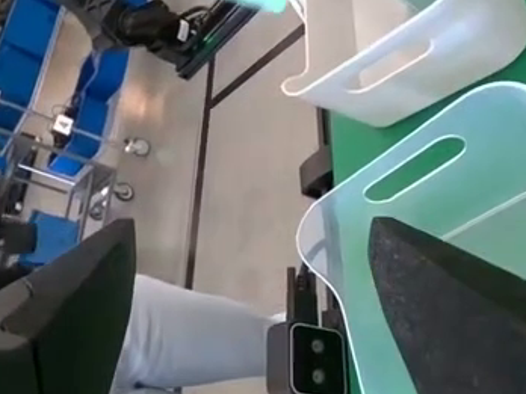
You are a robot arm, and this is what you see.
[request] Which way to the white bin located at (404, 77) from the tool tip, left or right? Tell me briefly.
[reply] Right, as far as I can tell.
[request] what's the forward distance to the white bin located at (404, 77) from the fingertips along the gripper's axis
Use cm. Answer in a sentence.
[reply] The white bin located at (404, 77) is 19.0 cm ahead.
